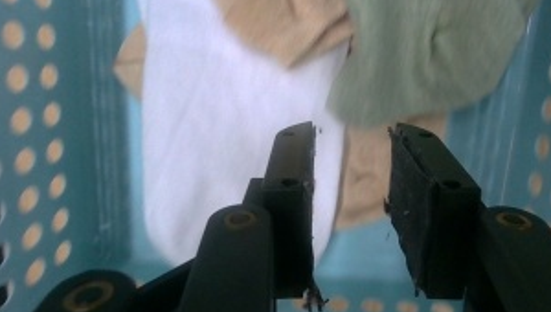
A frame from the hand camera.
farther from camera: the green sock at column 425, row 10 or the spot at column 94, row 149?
spot at column 94, row 149
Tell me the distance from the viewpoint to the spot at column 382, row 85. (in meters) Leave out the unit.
0.132
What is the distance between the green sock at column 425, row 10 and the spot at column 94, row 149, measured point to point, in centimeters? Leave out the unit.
15.1
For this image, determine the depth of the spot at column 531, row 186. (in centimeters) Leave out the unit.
15.1
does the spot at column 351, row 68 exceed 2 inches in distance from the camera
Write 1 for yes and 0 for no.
1
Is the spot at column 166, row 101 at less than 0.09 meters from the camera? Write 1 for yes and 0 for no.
0
